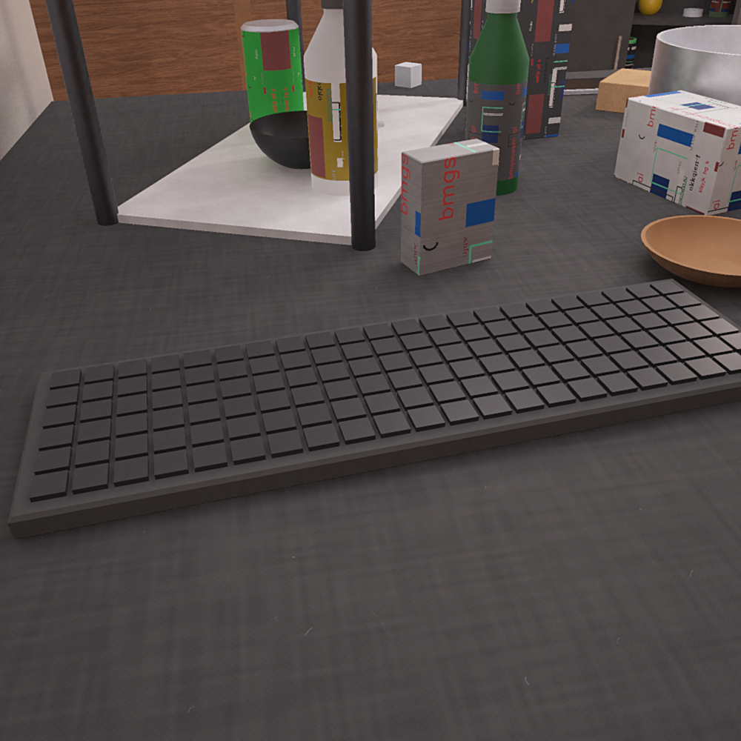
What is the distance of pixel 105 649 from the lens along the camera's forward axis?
0.290 metres

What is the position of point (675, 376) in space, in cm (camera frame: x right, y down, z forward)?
(17.4, 0.3, 41.5)

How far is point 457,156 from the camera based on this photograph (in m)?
0.530

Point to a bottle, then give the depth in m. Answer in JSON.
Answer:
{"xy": [499, 90], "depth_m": 0.661}

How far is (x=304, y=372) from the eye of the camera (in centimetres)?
42.5

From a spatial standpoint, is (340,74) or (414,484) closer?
(414,484)

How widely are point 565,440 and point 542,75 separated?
1.932 ft

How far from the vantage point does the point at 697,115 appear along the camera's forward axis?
0.652 meters

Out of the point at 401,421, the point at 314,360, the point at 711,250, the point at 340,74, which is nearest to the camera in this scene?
the point at 401,421

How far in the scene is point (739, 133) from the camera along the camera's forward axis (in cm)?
62.5

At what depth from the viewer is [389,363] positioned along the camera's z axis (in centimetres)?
43.2

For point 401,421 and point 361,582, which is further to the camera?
point 401,421

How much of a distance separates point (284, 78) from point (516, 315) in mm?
505

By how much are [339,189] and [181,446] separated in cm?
39.5

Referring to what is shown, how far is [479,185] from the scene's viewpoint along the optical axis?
551 mm

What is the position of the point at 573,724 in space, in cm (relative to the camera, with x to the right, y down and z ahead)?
(7.3, 12.7, 26.1)

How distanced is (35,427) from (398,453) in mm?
195

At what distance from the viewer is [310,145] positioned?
696mm
